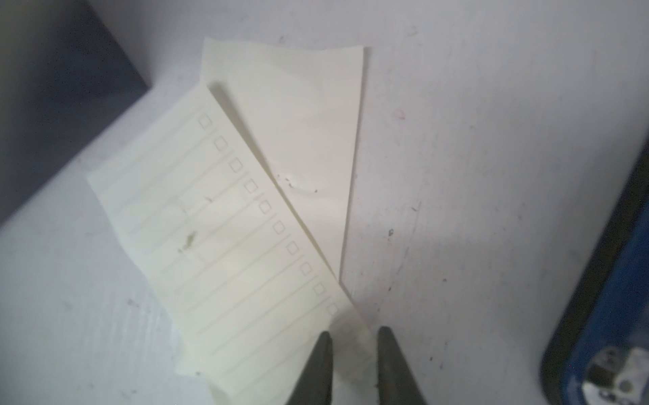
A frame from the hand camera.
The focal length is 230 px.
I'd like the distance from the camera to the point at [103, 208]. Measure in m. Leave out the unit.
0.101

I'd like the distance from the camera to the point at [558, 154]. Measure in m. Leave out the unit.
0.094

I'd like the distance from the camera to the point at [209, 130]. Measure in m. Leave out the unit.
0.099

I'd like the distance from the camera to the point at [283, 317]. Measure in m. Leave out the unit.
0.096

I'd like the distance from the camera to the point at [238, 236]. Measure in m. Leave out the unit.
0.098

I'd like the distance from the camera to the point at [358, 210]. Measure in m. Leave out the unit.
0.096

